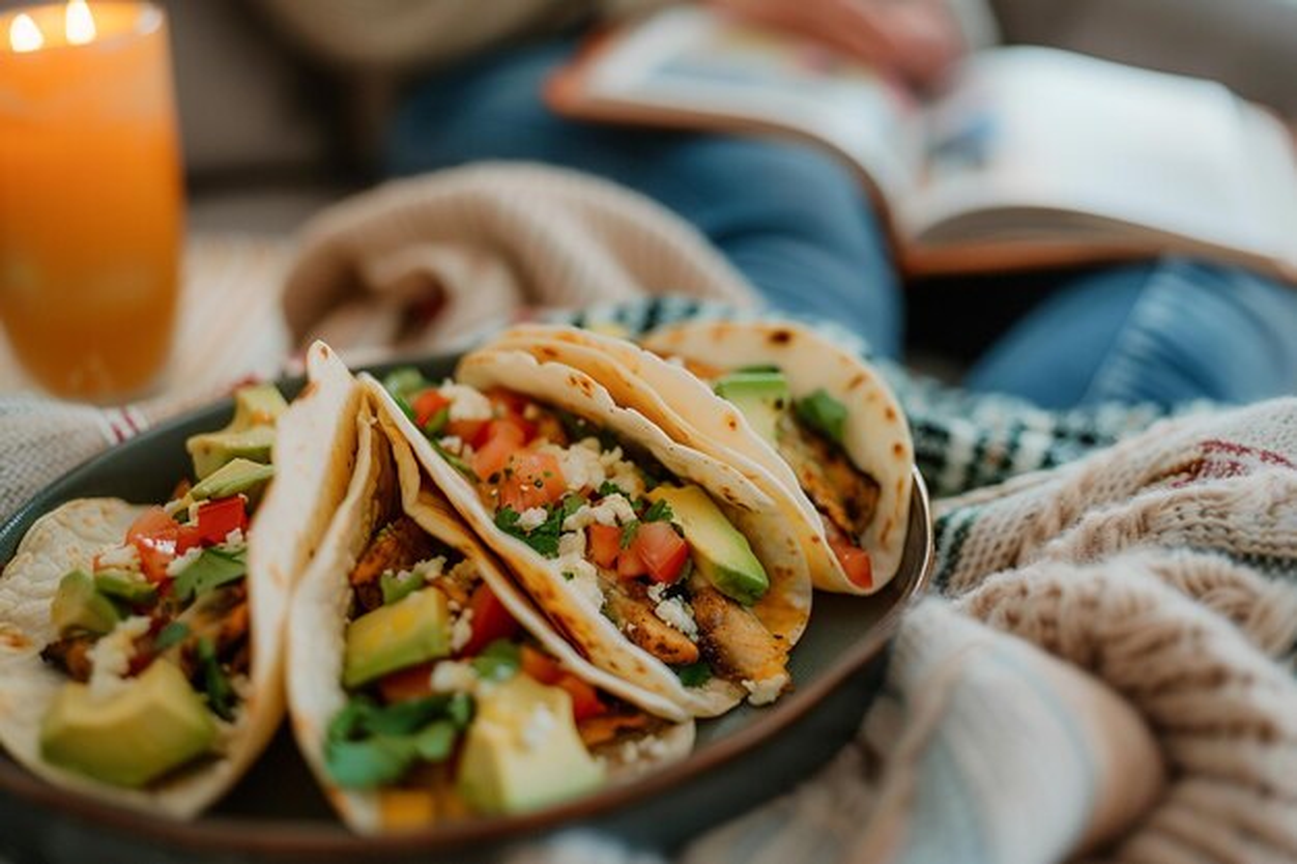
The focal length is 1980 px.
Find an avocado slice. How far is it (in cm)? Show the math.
Location: (129, 728)
Endpoints: (42, 742), (210, 715)
Size in pixels = sqrt((210 - 42)^2 + (742 - 715)^2) = 170 px
Actual size: about 4.0 cm
Depth = focal length * actual size / size in pixels = 1980 * 4.0 / 170 = 46.6 cm
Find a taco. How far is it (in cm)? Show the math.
Location: (616, 527)
Endpoints: (396, 378), (786, 668)
Size in pixels = sqrt((786 - 396)^2 + (668 - 378)^2) = 486 px
Actual size: about 13.3 cm
Depth = focal length * actual size / size in pixels = 1980 * 13.3 / 486 = 54.2 cm
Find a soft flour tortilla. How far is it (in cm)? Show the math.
Location: (674, 458)
Endpoints: (371, 380), (790, 645)
Size in pixels = sqrt((790 - 371)^2 + (645 - 380)^2) = 496 px
Actual size: about 13.6 cm
Depth = focal length * actual size / size in pixels = 1980 * 13.6 / 496 = 54.3 cm
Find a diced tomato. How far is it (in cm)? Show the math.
Location: (562, 680)
Endpoints: (523, 649), (601, 713)
Size in pixels = sqrt((601 - 523)^2 + (713 - 649)^2) = 101 px
Actual size: about 2.6 cm
Depth = focal length * actual size / size in pixels = 1980 * 2.6 / 101 = 51.0 cm
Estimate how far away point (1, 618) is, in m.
0.526
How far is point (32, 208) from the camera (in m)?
0.738
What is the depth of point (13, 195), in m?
0.735
